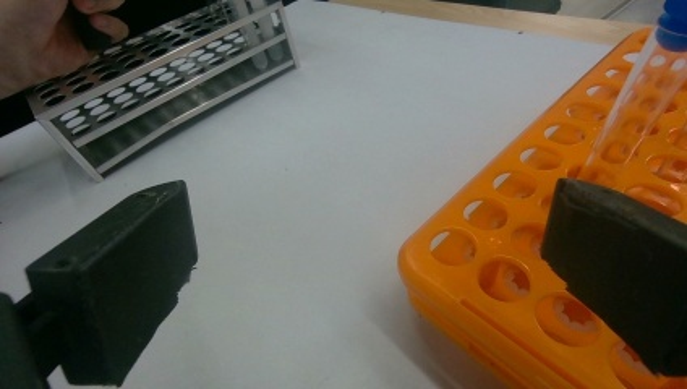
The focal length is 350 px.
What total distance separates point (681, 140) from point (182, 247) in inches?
8.16

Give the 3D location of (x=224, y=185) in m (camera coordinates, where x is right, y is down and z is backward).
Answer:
(-0.095, -0.007, -0.283)

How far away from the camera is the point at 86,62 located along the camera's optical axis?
33.4 centimetres

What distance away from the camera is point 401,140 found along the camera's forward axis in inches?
10.91

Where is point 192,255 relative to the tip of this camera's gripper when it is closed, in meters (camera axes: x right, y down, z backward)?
(-0.046, 0.008, 0.027)

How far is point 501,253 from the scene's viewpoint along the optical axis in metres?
0.135

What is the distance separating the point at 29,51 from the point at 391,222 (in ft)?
1.076

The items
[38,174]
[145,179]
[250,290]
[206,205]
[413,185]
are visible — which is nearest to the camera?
[250,290]

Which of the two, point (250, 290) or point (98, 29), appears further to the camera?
point (98, 29)

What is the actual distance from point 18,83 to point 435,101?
36.2 centimetres

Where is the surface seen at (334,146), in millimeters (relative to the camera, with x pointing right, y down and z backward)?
(-7, -39, -289)

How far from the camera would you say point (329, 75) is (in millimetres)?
381

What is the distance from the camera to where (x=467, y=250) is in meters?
0.143

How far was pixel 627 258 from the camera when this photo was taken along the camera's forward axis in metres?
0.065

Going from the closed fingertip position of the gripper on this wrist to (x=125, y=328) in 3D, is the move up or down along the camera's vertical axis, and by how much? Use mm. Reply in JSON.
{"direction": "down", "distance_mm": 18}

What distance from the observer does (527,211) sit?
0.146 meters

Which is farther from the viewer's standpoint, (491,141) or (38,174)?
(38,174)

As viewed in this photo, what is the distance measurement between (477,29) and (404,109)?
16.5 centimetres

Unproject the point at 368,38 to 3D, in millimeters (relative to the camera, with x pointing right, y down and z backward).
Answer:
(31, -191, -431)

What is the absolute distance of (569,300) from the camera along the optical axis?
0.390 ft

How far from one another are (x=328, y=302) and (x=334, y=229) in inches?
1.99

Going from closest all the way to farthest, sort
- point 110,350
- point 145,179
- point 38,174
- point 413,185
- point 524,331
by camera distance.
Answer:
point 110,350 < point 524,331 < point 413,185 < point 145,179 < point 38,174

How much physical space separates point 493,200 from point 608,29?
0.352 m

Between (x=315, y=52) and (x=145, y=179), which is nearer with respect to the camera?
(x=145, y=179)

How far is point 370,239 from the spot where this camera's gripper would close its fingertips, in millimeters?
105

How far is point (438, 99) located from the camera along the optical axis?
0.306 m

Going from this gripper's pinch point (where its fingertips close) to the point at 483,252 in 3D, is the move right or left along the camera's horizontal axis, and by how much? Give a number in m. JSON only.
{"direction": "right", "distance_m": 0.046}
